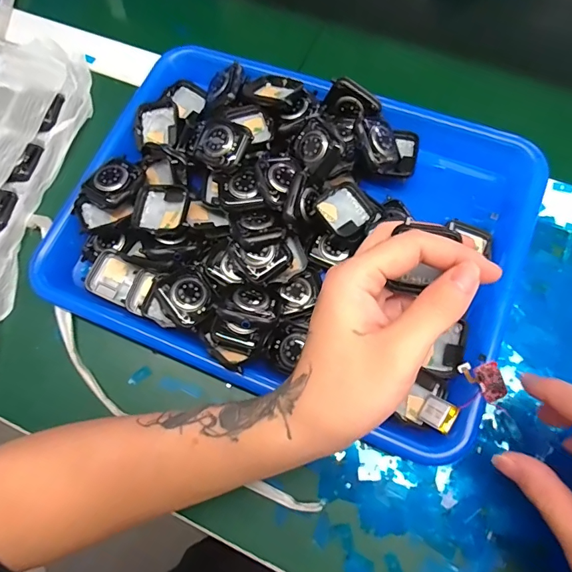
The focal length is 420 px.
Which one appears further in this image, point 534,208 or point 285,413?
point 534,208

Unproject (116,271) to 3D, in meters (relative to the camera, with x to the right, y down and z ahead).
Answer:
(-0.132, -0.011, 0.326)

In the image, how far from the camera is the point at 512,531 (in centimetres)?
26.4

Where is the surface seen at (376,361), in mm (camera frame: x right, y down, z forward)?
(40, 33, 186)

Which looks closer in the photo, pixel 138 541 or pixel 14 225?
pixel 14 225

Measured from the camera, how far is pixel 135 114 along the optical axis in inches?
13.77

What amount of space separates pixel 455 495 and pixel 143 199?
30.0 centimetres

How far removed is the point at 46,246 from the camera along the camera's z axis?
0.320 m

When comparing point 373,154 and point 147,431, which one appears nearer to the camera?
point 147,431

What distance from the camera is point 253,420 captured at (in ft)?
0.688

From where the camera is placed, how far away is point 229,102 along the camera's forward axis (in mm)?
339

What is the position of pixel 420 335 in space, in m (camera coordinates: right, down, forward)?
(0.061, 0.022, 0.188)

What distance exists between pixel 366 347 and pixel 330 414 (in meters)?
0.035

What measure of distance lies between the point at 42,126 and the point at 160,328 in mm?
222

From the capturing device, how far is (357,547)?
26.8 centimetres

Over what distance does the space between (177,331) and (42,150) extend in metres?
0.216

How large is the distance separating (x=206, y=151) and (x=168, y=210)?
0.053 meters

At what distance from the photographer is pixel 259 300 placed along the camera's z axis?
0.288 metres

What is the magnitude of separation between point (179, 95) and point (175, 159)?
0.089 m

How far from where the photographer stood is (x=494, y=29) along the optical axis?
1.618 meters

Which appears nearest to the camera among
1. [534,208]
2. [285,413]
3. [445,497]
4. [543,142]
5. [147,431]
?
[285,413]

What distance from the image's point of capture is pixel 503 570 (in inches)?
10.25

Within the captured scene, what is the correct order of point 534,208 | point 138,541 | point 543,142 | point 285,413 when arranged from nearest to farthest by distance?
point 285,413
point 534,208
point 138,541
point 543,142
